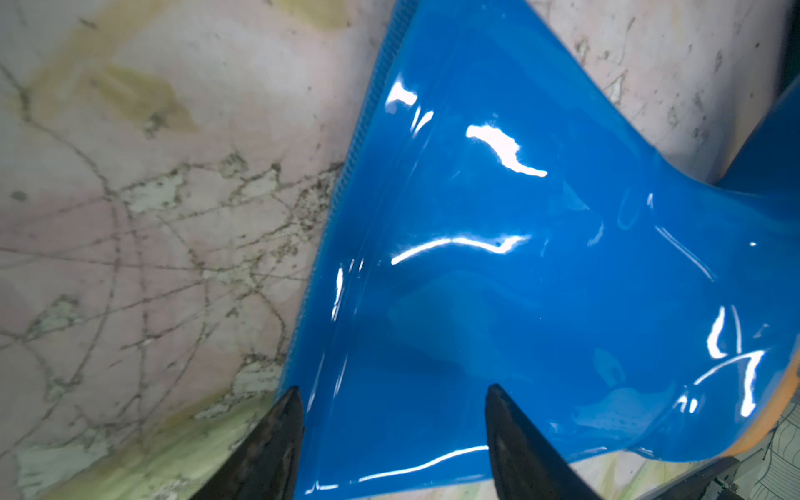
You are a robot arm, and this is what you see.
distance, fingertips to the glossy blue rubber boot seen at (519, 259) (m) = 0.07
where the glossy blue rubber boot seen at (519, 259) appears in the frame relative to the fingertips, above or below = above
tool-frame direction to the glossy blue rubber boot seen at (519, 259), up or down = up
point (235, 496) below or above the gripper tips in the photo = below
